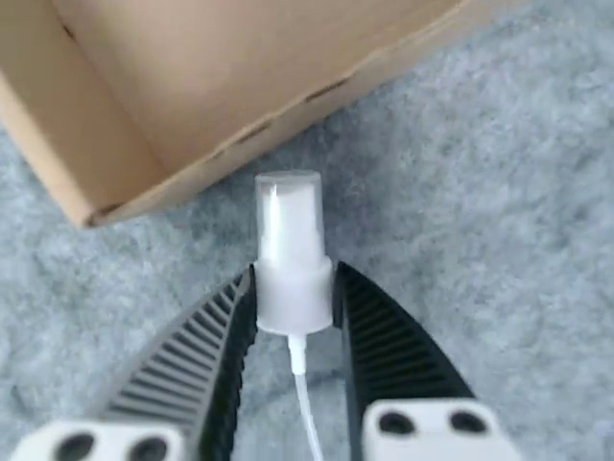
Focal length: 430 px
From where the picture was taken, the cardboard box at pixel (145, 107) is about 143 mm away.
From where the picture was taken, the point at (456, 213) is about 143 mm away.
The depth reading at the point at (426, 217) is 144 mm.
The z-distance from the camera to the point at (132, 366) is 85 mm.
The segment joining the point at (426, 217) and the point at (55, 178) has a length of 107 mm.
